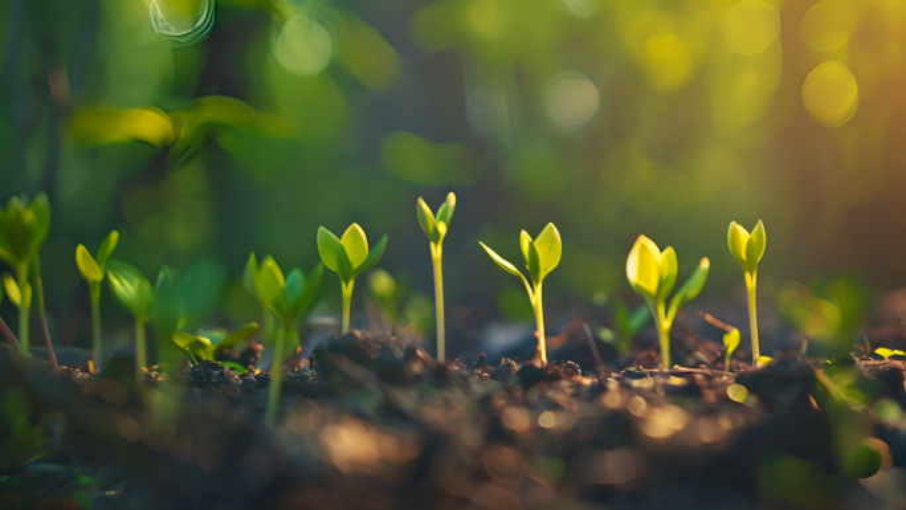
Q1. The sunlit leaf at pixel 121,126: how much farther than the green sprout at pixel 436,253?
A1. 7.1 cm

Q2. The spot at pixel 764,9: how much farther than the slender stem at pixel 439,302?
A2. 19.7 cm

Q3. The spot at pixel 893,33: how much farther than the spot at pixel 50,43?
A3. 11.7 cm

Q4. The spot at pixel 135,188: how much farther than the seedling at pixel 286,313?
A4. 16.8 cm

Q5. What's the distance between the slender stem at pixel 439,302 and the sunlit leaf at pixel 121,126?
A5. 17.7 cm

